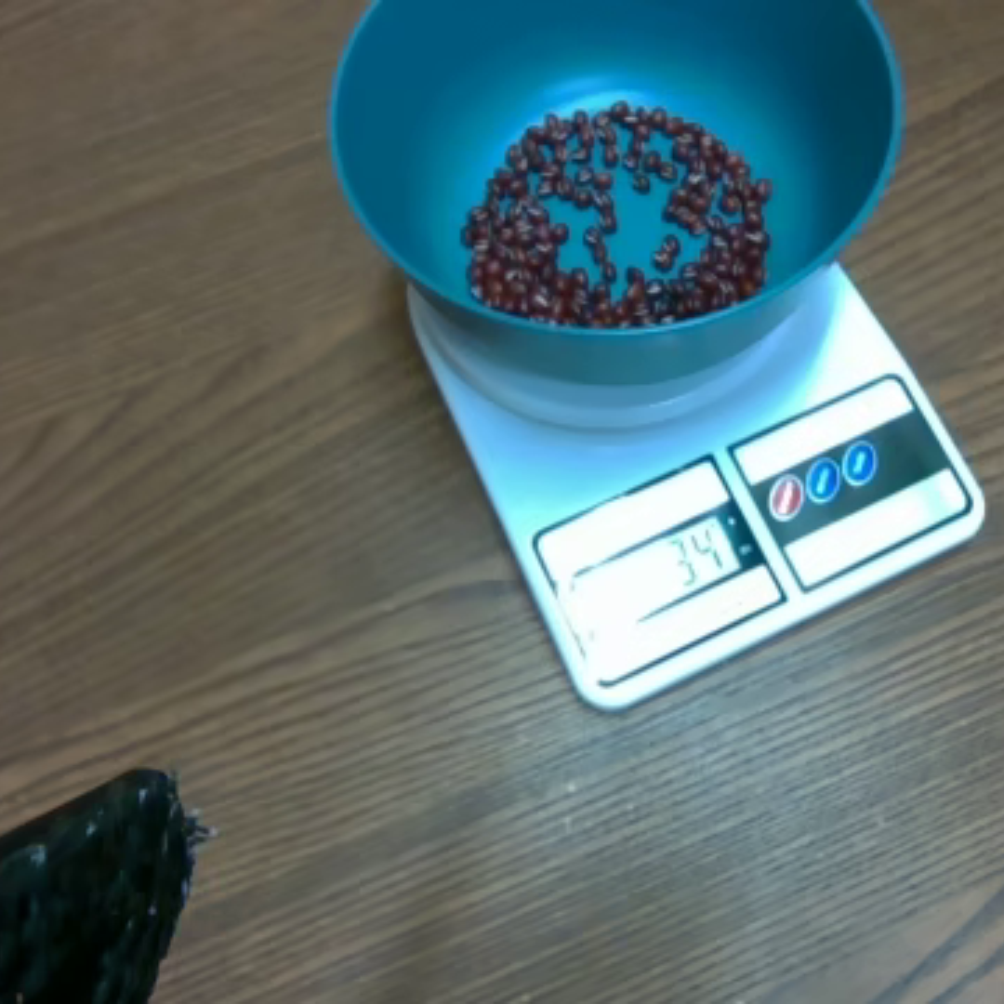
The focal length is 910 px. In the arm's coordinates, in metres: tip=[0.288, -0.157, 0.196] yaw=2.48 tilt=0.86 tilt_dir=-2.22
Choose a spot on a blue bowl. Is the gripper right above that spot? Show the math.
Blue bowl: pixel (773, 71)
Spot straight below the gripper: (633, 868)
Offset right in the picture ≈ 0.048 m
Offset up in the picture ≈ 0.256 m
Picture right, in the arm's axes = (cos(yaw), sin(yaw)) = (cos(2.48), sin(2.48)) = (-0.789, 0.614)
Picture up, in the arm's axes = (-sin(yaw), cos(yaw)) = (-0.614, -0.789)
Move = offset right × picture right + offset up × picture up = 0.048 × (-0.789, 0.614) + 0.256 × (-0.614, -0.789) = (-0.195, -0.173) m
Target = tip + move = (0.288, -0.157) + (-0.195, -0.173) = (0.093, -0.330) m
Length of the move = √((-0.195)² + (-0.173)²) = 0.261 m
Lined up (within 0.02 m)? 0.261 ≥ 0.02, so no
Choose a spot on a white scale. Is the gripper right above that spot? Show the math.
White scale: pixel (718, 497)
Spot straight below the gripper: (633, 868)
Offset right in the picture ≈ 0.028 m
Offset up in the picture ≈ 0.116 m
Picture right, in the arm's axes = (cos(yaw), sin(yaw)) = (cos(2.48), sin(2.48)) = (-0.789, 0.614)
Picture up, in the arm's axes = (-sin(yaw), cos(yaw)) = (-0.614, -0.789)
Move = offset right × picture right + offset up × picture up = 0.028 × (-0.789, 0.614) + 0.116 × (-0.614, -0.789) = (-0.093, -0.074) m
Target = tip + move = (0.288, -0.157) + (-0.093, -0.074) = (0.195, -0.231) m
Length of the move = √((-0.093)² + (-0.074)²) = 0.119 m
Lined up (within 0.02 m)? 0.119 ≥ 0.02, so no
